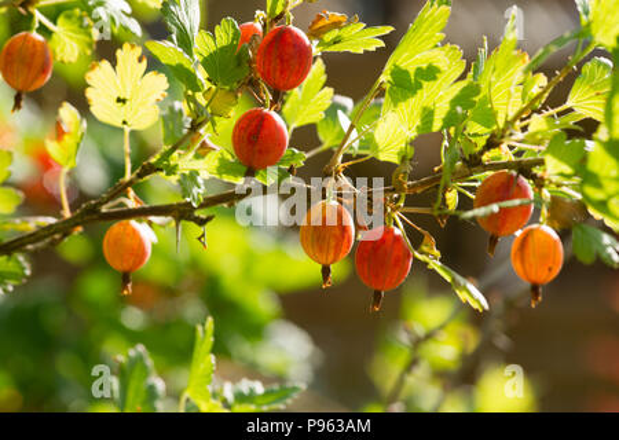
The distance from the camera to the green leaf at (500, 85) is 255 mm.
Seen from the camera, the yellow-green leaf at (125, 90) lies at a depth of 290 mm.
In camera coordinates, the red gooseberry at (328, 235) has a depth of 261 mm.
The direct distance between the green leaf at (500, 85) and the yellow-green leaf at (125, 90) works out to 111 mm.
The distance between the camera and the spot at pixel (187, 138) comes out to 271 mm.
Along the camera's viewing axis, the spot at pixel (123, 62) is 285 mm out.
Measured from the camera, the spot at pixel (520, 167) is 255 mm away.
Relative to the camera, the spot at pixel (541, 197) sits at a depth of 256 mm.
